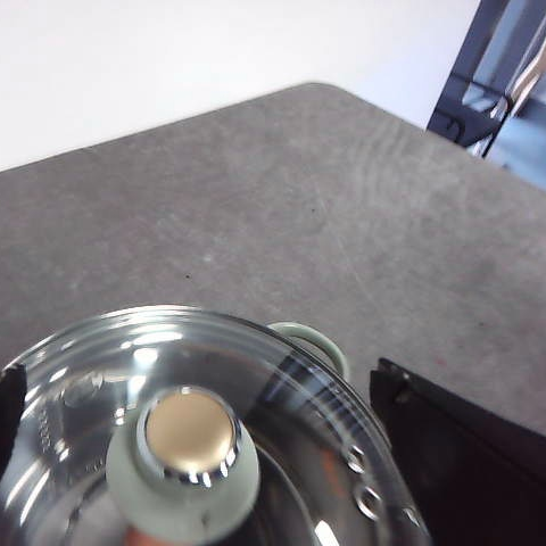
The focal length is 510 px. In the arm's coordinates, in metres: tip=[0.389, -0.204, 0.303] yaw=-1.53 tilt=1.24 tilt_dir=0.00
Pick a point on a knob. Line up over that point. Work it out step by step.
Knob: at (185, 462)
Where the gripper would land: below the image
Offset right in the image ≈ 0.002 m
Offset up in the image ≈ 0.032 m
Image right, in the arm's axes = (cos(yaw), sin(yaw)) = (cos(-1.53), sin(-1.53)) = (0.041, -0.999)
Image up, in the arm's axes = (-sin(yaw), cos(yaw)) = (0.999, 0.041)
Move = offset right × image right + offset up × image up = 0.002 × (0.041, -0.999) + 0.032 × (0.999, 0.041) = (0.032, -0.001) m
Goal = tip + move = (0.389, -0.204) + (0.032, -0.001) = (0.421, -0.205) m
Length of the move = √(0.032² + (-0.001)²) = 0.032 m
Lined up to begin with (within 0.02 m)? 0.032 ≥ 0.02, so no
